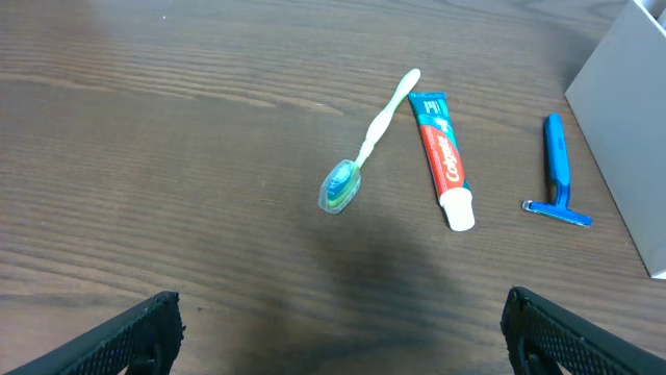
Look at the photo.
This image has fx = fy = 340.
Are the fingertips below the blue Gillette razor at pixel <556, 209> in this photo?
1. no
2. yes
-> 2
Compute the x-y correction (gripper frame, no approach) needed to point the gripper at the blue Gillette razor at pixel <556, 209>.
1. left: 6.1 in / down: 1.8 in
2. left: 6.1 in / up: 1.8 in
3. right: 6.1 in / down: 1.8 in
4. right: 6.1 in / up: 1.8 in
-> 3
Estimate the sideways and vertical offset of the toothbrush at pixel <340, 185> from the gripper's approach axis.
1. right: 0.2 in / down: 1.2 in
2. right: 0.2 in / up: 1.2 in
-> 1
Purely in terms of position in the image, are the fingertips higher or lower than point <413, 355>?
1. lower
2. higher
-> 2
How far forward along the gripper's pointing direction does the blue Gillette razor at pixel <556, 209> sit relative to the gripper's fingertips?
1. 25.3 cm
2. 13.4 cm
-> 2
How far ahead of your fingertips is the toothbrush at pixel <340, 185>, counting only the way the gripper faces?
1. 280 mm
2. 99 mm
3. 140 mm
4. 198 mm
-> 3
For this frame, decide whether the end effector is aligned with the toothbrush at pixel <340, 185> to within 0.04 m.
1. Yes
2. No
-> 1
